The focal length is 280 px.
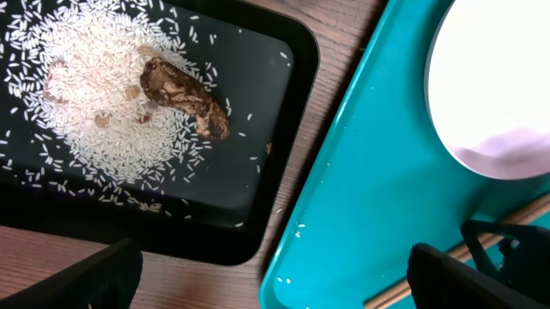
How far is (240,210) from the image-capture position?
24.8cm

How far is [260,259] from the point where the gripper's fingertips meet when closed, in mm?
187

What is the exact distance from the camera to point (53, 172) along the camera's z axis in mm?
222

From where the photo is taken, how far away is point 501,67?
0.748ft

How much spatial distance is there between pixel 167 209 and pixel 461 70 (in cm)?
27.0

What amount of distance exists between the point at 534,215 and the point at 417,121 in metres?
0.162

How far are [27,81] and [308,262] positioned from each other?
0.273 m

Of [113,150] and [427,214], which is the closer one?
[113,150]

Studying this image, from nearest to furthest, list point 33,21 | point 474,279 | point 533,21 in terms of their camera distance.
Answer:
point 474,279
point 33,21
point 533,21

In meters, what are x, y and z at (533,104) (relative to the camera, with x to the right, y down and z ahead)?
(0.224, -0.045, 0.240)

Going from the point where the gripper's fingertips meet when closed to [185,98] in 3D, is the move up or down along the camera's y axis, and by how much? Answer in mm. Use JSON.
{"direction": "up", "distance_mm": 73}

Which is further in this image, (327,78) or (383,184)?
(383,184)

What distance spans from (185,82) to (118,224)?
0.134 m

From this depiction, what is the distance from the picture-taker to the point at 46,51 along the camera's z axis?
0.195m

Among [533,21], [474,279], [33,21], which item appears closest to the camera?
[474,279]

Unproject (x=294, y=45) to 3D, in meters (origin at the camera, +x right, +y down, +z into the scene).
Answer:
(0.013, -0.082, 0.206)

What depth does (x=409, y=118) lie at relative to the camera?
237 mm

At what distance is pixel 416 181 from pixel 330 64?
13.4cm

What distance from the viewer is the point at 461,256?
28.1 cm

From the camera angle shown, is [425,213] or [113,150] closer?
[113,150]

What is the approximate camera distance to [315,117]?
23.2 cm

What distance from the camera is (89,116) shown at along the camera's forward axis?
20.8 cm

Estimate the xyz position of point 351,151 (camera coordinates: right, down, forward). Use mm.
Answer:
(65, -3, 240)

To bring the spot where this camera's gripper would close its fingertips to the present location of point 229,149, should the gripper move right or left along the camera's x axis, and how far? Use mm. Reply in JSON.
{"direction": "left", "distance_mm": 37}

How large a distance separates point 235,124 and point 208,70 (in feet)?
0.147

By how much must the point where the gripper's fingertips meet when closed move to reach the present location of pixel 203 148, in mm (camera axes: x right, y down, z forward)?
(-58, -39, 132)

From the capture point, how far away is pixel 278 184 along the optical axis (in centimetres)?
21.0
